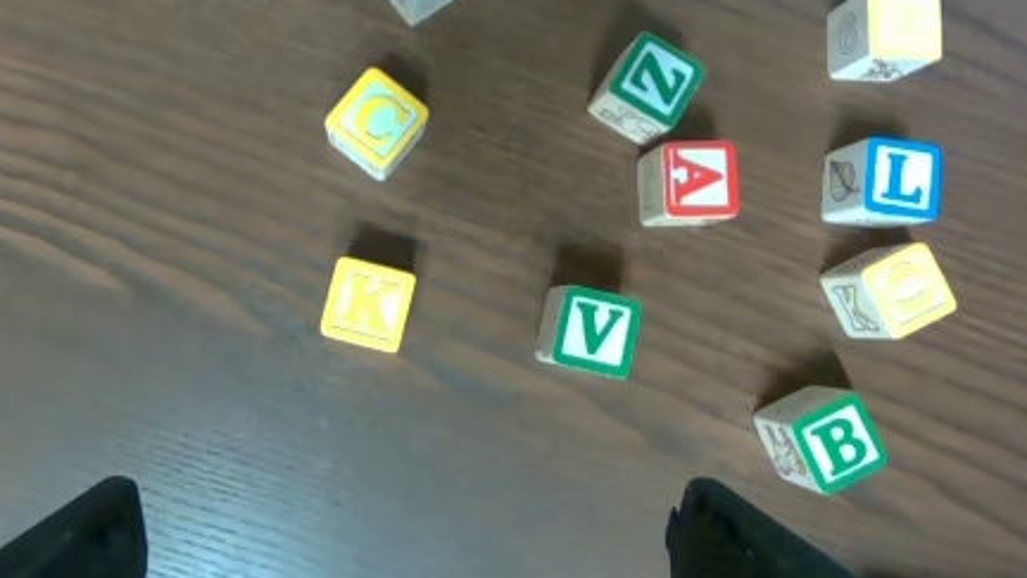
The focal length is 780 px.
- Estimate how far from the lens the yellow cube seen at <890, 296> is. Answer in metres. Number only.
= 0.297
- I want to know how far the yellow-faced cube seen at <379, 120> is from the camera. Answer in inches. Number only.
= 11.6
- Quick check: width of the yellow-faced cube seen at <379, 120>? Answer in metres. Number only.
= 0.032
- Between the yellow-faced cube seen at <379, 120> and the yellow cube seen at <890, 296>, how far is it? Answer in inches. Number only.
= 8.2
